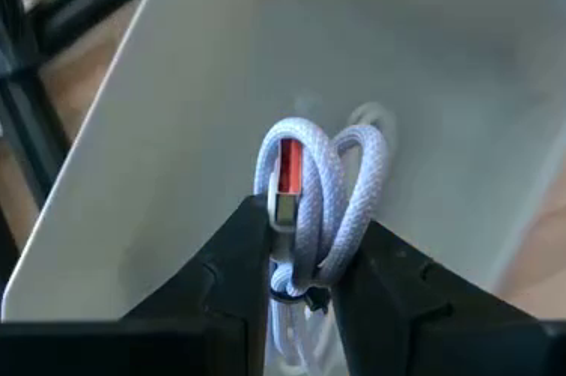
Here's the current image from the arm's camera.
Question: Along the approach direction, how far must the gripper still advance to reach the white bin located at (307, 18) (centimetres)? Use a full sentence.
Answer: The forward distance from the fingertips along the gripper's axis to the white bin located at (307, 18) is 15 cm.

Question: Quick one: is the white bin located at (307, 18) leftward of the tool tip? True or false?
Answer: False.

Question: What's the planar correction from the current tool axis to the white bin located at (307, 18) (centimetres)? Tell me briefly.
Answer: Move 2 cm to the right and 3 cm up.

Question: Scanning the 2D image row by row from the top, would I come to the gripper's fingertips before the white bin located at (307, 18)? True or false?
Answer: False.

